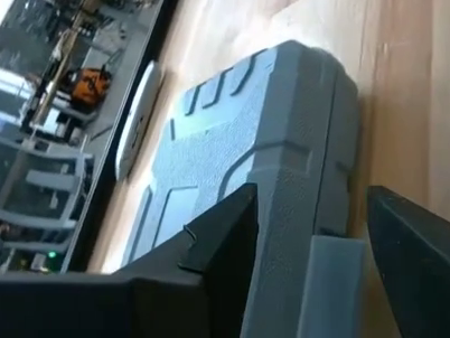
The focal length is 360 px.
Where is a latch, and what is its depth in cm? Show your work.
Location: (334, 275)
Edge pixels: (305, 286), (361, 291)
Size in the image = √((361 − 305)² + (291 − 286)²) = 56 px
Physical size ≈ 1.8 cm
Depth = focal length × physical size ÷ size in the image = 360 × 1.8 ÷ 56 = 11.6 cm
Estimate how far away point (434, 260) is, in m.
0.068
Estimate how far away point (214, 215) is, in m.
0.084
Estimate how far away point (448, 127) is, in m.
0.121
